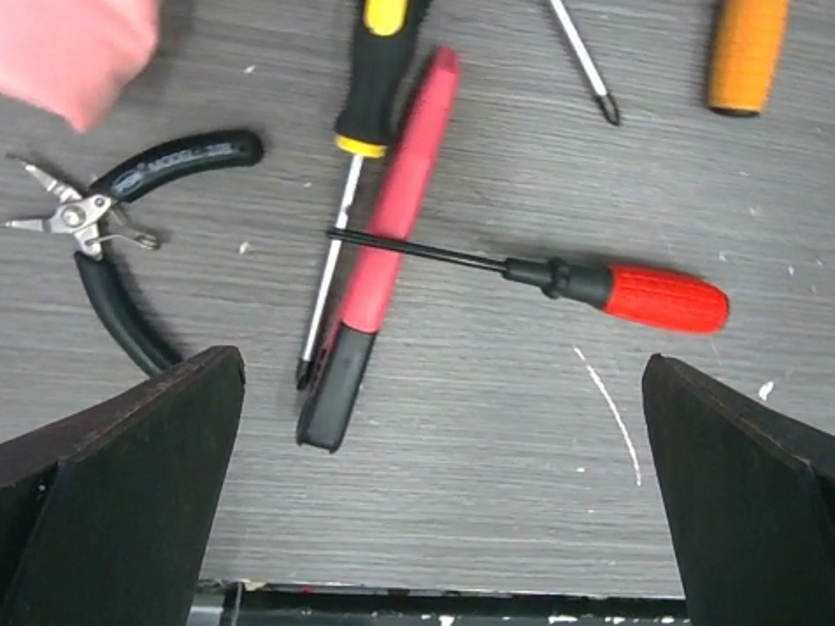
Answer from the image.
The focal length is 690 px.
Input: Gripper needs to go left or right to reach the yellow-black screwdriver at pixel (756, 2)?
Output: right
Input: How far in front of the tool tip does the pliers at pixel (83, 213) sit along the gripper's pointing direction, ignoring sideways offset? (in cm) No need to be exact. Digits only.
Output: 9
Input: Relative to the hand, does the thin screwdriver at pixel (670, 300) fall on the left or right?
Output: right
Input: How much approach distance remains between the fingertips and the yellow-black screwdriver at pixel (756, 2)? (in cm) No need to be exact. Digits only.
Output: 15
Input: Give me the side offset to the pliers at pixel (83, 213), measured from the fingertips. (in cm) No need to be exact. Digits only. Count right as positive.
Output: -13
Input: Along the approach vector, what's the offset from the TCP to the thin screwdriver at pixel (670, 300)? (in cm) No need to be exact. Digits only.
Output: 8
